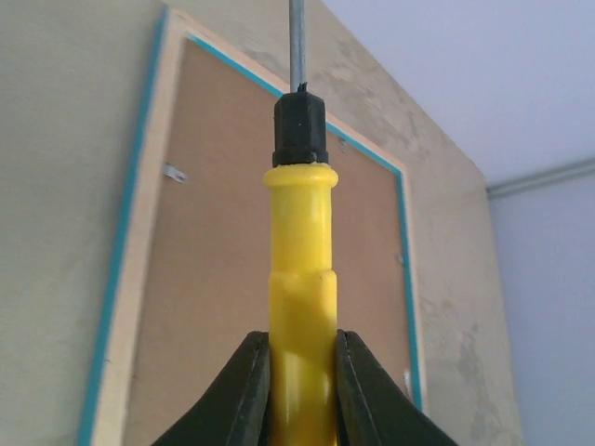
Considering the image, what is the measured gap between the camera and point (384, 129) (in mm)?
500

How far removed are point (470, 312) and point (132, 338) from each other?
0.531 meters

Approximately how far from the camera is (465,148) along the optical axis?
725 millimetres

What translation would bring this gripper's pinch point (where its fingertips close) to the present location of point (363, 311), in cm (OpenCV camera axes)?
(6.2, 5.1, 25.8)

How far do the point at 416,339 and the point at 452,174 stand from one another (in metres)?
0.365

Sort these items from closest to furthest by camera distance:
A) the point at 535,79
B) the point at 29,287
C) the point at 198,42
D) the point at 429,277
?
the point at 29,287
the point at 198,42
the point at 429,277
the point at 535,79

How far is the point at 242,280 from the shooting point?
0.257 m

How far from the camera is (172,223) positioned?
8.98 inches

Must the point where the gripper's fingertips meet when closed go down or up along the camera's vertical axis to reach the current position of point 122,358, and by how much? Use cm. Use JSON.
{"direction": "down", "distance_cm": 3.7}

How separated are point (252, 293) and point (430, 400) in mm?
298

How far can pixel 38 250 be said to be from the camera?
0.184 m

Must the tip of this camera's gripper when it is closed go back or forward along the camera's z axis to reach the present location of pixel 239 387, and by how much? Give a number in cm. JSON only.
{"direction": "back", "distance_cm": 3.0}

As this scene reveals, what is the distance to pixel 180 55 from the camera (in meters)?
0.262

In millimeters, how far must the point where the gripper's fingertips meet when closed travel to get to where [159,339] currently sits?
141

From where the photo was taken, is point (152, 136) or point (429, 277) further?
point (429, 277)

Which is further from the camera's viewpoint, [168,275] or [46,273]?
[168,275]

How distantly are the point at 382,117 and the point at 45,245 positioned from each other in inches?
17.05

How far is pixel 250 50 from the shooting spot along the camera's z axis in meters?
0.336

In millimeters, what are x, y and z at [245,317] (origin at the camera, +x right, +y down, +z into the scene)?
(-37, 65, 252)

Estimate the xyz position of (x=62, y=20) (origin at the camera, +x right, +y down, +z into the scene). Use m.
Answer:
(-0.144, -0.124, 0.219)

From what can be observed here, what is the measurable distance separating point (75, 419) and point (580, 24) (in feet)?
2.138

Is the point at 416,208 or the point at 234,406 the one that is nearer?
the point at 234,406

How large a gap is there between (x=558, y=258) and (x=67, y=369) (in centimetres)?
82.9

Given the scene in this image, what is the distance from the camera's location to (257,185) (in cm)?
28.8

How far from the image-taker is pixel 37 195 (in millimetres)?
189

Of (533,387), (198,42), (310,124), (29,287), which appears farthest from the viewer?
(533,387)

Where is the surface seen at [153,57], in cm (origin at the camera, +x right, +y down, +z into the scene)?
(-10.4, -12.0, 25.9)
